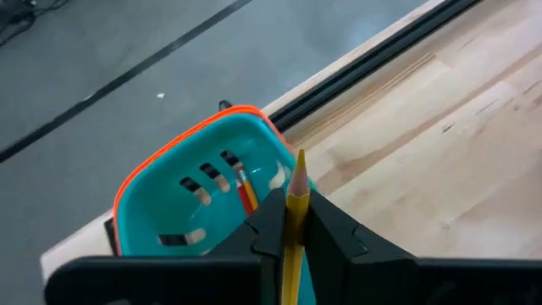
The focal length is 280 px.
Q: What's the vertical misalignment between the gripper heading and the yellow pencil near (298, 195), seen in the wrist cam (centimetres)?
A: up: 1.1cm
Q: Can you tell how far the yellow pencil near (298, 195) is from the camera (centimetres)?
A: ~9.2cm
